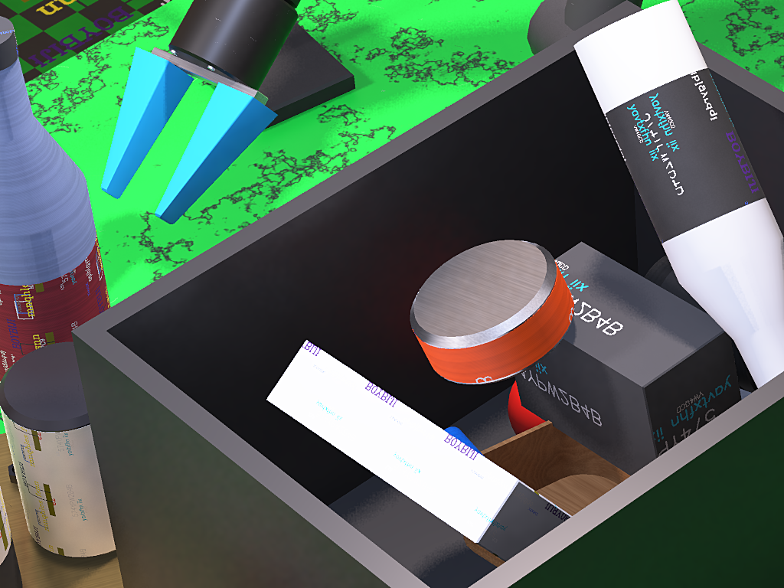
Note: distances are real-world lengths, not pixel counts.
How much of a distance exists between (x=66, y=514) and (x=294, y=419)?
0.470 ft

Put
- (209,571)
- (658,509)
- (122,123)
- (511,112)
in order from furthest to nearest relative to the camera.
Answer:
(122,123), (511,112), (209,571), (658,509)

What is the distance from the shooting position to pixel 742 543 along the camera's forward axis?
163.8cm

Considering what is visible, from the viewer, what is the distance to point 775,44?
2178 millimetres

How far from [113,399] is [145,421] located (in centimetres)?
2.8

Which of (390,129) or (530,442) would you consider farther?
(390,129)

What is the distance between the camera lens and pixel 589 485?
5.961ft

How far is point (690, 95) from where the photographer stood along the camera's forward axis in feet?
5.50

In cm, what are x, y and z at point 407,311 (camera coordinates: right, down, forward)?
(0.9, 1.0, 184.0)

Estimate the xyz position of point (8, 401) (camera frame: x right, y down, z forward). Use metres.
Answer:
(-0.216, 0.061, 1.809)

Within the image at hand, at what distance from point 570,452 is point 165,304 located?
0.26m

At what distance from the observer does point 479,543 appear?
159.8 cm

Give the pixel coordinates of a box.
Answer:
(414,455)

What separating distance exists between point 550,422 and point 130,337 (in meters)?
0.25

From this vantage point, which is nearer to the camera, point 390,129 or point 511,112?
point 511,112

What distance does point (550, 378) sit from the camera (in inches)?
69.65

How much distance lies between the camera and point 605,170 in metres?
1.90

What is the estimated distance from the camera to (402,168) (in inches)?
69.96
